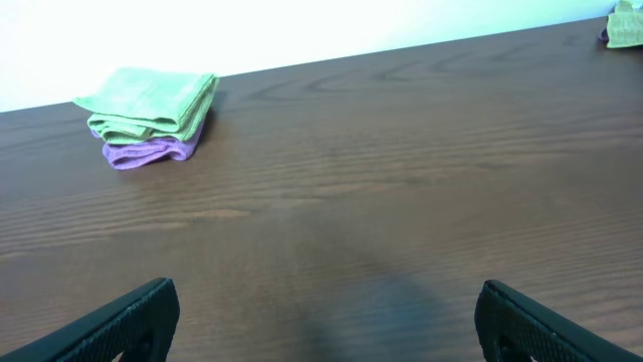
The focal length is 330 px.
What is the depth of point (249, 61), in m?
0.593
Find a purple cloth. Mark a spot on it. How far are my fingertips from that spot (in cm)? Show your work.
Where the fingertips would meet: pixel (320, 297), depth ≈ 9.5 cm
Purple cloth: pixel (128, 156), depth ≈ 40.2 cm
Ahead = object depth − fingertip depth = 40.2 − 9.5 = 30.7 cm
Right of the fingertips ≈ -24.2 cm
Down from the fingertips ≈ -6.5 cm
Distance = √(ahead² + right² + down²) = √(30.7² + (-24.2)² + (-6.5)²) = 39.6 cm
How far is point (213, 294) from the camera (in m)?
0.263
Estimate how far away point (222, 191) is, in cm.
35.4
